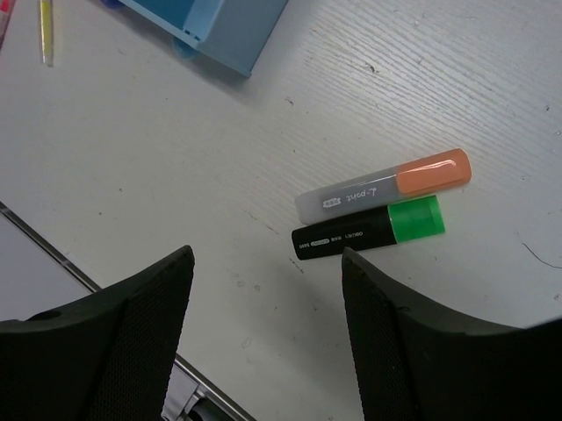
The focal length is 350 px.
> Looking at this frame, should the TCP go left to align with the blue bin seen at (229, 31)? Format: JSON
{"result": true}
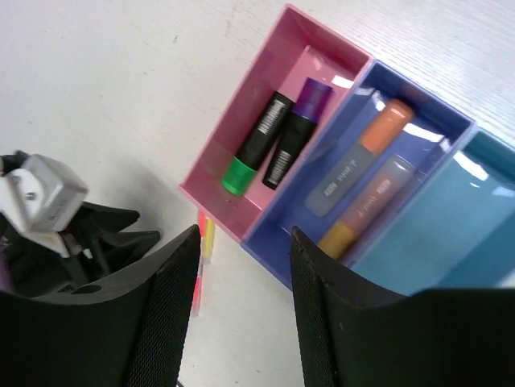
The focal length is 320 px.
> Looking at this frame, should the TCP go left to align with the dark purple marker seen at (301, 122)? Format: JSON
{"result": false}
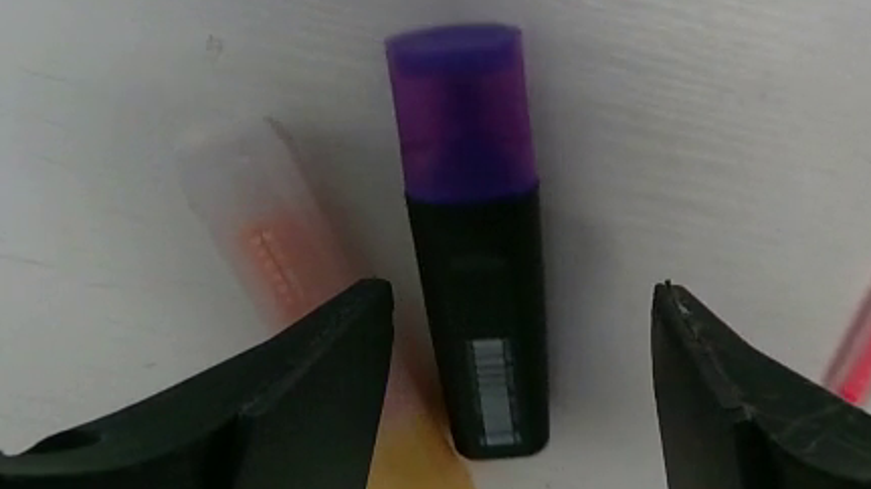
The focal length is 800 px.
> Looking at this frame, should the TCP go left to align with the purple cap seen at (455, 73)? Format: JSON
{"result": true}
